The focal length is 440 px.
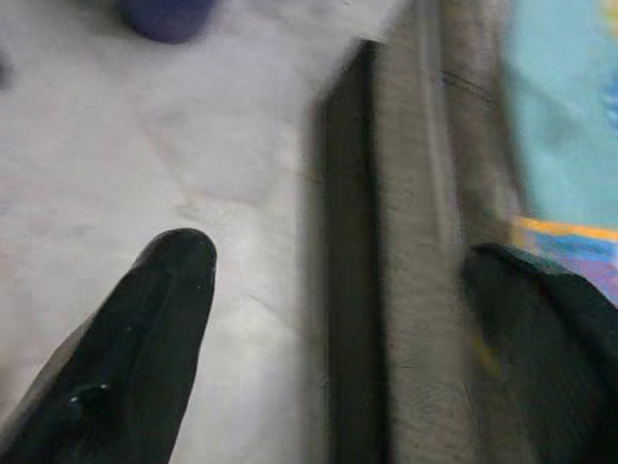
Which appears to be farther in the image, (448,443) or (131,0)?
(131,0)

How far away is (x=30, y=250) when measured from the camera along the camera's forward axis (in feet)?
2.136

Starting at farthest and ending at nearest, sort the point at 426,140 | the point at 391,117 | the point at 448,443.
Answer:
the point at 391,117 → the point at 426,140 → the point at 448,443

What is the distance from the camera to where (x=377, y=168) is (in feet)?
2.069

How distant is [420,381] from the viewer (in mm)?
486

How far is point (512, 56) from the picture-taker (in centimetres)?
42.7

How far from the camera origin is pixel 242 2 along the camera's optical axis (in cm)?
87.2

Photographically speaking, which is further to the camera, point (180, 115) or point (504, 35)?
point (180, 115)

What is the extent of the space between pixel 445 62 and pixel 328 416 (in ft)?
1.869

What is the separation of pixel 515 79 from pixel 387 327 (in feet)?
1.035

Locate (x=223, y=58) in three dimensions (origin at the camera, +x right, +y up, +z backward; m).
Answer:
(-0.164, 0.330, -0.835)

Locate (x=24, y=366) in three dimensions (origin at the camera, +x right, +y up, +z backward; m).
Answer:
(-0.390, -0.184, -0.607)

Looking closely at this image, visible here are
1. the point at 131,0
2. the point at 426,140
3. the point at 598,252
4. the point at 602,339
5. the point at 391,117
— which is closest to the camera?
the point at 602,339

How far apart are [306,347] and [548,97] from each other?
52.3 cm

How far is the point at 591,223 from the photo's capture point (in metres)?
0.393

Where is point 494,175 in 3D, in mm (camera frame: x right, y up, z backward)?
(176, 54, -416)

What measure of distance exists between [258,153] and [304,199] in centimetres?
11.9

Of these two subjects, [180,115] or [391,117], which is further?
[180,115]

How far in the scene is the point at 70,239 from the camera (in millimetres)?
676

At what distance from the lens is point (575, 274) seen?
7.8cm

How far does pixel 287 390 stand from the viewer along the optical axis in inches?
28.58

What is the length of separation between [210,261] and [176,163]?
71.1 centimetres

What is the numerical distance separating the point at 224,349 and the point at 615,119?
59.7 cm
